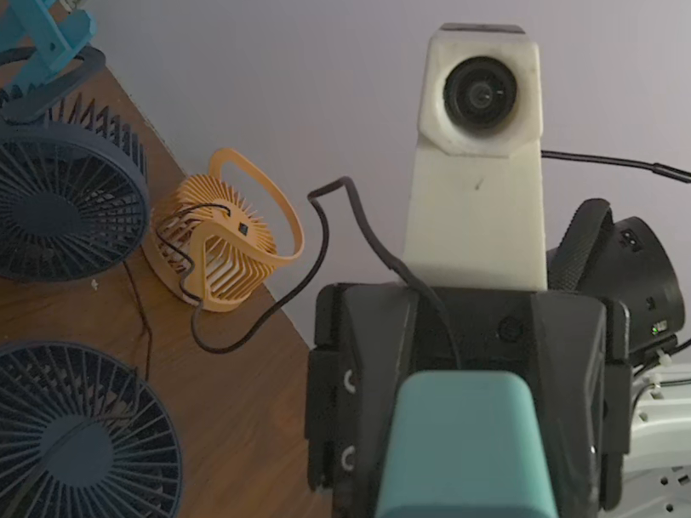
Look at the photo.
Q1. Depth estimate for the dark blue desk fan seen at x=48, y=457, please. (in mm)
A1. roughly 319 mm

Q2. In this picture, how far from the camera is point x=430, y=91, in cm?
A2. roughly 18.2 cm

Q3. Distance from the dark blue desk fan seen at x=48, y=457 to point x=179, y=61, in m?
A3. roughly 0.581 m

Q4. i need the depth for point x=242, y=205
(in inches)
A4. roughly 25.7 in

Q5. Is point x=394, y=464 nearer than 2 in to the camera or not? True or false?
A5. false

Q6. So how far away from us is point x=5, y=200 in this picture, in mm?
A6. roughly 442 mm

